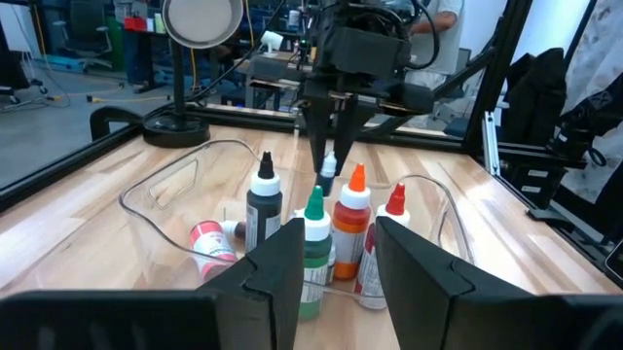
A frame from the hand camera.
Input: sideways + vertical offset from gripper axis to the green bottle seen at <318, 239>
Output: 0.7 centimetres to the left / 7.4 centimetres down
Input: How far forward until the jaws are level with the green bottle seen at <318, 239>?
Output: Approximately 11.9 centimetres
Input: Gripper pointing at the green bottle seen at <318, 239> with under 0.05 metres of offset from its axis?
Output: No
